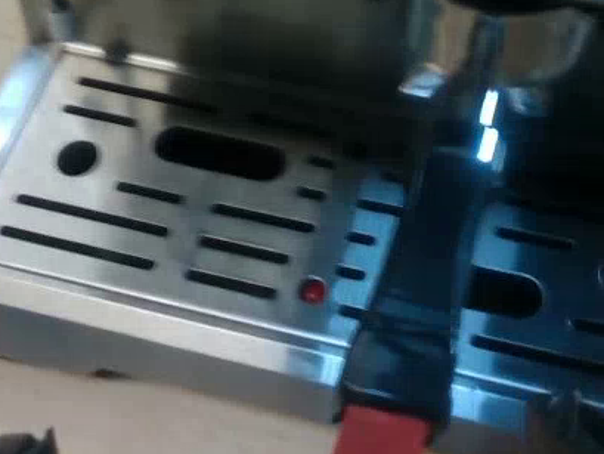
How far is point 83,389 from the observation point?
1.246 feet

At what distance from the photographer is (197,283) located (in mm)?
343

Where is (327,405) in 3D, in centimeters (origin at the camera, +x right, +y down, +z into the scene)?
(1.0, 6.7, 33.7)

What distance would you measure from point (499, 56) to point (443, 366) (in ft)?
0.316

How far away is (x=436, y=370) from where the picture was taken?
208mm

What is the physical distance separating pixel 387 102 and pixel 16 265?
0.542 ft

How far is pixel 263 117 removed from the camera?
15.20 inches

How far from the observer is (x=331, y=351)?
328 millimetres

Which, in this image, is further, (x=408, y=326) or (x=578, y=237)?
(x=578, y=237)

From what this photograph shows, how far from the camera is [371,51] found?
363 millimetres

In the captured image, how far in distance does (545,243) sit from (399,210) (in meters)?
0.057

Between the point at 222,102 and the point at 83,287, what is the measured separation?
0.338 ft

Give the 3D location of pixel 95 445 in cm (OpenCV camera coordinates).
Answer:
(-8.5, 9.0, 36.6)

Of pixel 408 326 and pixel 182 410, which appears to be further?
pixel 182 410

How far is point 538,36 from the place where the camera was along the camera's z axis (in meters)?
0.252

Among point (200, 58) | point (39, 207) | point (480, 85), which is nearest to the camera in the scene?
point (480, 85)

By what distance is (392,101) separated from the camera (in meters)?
0.383
